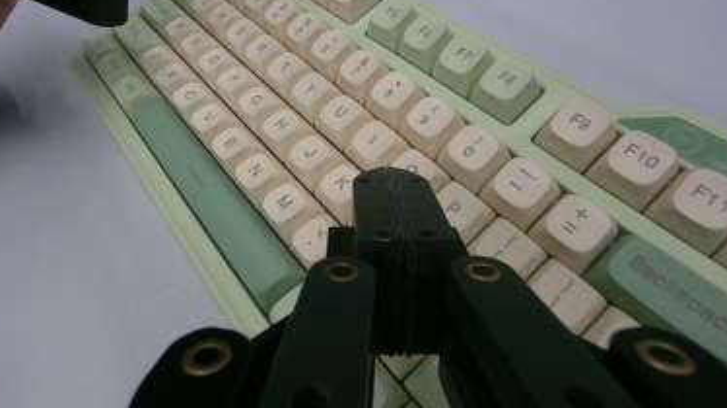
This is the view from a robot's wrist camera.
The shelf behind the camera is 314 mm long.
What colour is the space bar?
The space bar is green.
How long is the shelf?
314 mm
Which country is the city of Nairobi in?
Nairobi is in Kenya.
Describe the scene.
A green and cream keyboard lies on a pale, plain surface. A black gripper reaches in from the bottom of the view, in front of the keys. Another dark object is partly visible at the top left.
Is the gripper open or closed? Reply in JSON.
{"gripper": "closed"}
Any idea how wide the keys at (x=327, y=117) is? (Unit: cm) Just the number.
1.7
